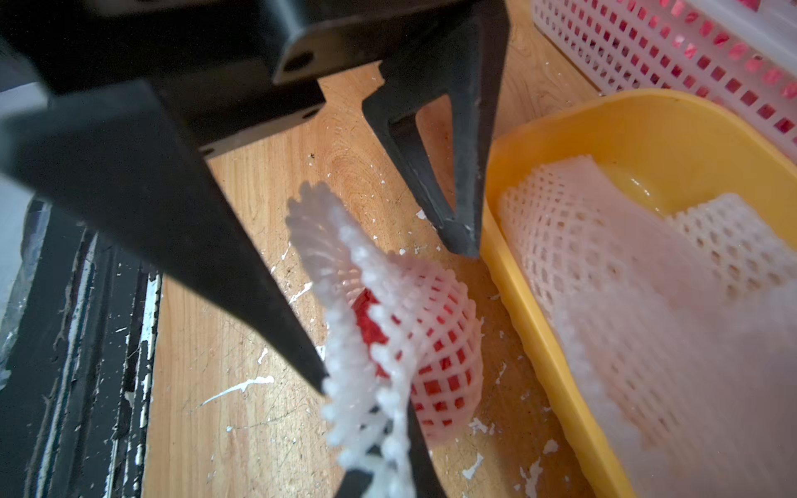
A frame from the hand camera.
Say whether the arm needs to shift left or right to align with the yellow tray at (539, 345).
right
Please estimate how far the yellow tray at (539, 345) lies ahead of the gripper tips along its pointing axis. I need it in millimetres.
36
